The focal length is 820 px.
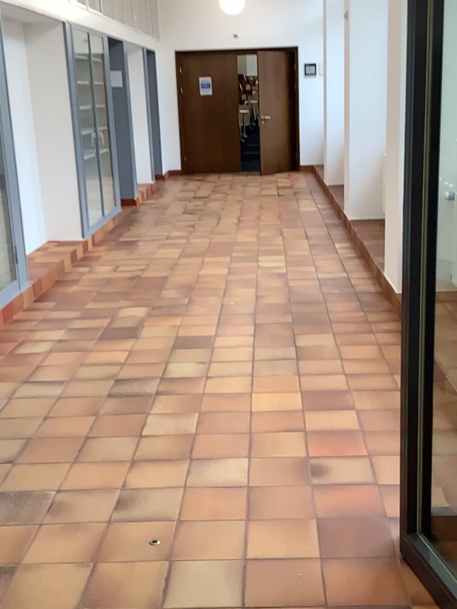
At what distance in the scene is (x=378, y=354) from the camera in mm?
4696

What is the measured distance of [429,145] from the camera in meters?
2.45

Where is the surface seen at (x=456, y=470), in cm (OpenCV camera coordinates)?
(88, 64, 319)

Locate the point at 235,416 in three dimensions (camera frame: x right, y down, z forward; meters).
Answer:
(0.03, 0.53, 3.91)

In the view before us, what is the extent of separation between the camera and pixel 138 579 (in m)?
2.65

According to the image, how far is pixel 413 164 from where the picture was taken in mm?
2472

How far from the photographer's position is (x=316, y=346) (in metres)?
4.87

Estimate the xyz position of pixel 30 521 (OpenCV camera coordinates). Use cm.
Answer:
(-72, 78, 302)

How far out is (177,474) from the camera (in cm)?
334

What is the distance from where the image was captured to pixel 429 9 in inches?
95.5

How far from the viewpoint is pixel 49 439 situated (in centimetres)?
371

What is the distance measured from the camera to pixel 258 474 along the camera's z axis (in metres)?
3.32
